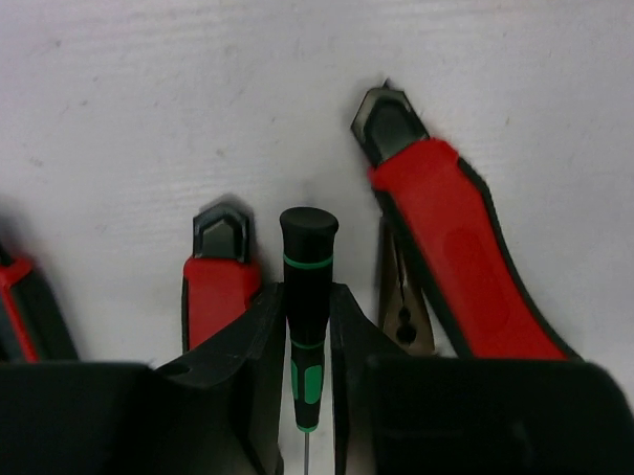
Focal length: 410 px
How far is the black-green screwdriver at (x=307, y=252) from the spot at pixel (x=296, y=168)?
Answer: 3.0 centimeters
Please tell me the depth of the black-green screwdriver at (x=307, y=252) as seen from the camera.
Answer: 12.5 centimeters
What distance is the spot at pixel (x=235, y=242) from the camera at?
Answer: 14.0 centimeters
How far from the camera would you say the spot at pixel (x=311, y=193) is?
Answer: 14.0 centimeters
